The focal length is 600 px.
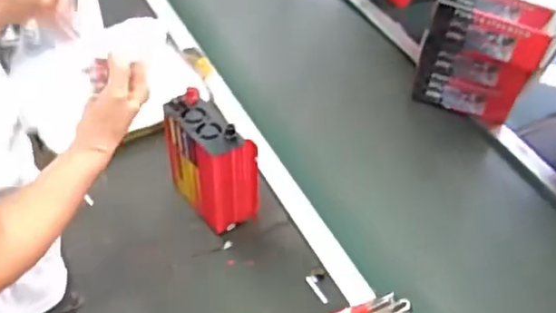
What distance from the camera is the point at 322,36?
139.8cm

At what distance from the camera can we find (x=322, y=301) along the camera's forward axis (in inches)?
34.38

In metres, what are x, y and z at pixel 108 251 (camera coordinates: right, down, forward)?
(-0.261, 0.148, 0.947)

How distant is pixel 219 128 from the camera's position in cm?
87.3

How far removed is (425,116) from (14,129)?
0.788m

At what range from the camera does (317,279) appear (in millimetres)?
911

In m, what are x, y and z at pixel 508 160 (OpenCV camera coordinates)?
(0.436, 0.007, 1.117)

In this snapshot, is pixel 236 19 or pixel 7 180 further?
pixel 236 19

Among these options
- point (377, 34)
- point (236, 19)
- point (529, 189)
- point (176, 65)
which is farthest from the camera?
point (236, 19)

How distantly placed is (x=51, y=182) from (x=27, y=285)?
17.8 centimetres

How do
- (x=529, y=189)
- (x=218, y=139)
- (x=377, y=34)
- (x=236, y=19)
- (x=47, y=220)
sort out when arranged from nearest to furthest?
(x=47, y=220) → (x=218, y=139) → (x=529, y=189) → (x=377, y=34) → (x=236, y=19)

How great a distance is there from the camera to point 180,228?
957 millimetres

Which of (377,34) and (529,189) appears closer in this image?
(529,189)

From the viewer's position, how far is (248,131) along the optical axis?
1.101 m

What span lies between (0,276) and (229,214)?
0.387 m

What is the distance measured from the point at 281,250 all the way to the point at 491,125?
54.0 cm

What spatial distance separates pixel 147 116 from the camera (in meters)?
1.092

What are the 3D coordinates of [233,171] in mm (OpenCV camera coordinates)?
(-63, 22, 872)

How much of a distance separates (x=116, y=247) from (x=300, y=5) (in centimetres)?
85.2

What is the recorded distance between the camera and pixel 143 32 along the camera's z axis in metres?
1.216

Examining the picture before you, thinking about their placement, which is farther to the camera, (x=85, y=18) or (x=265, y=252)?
(x=85, y=18)

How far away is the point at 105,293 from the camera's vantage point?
922 mm

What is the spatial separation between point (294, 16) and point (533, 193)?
0.742 metres
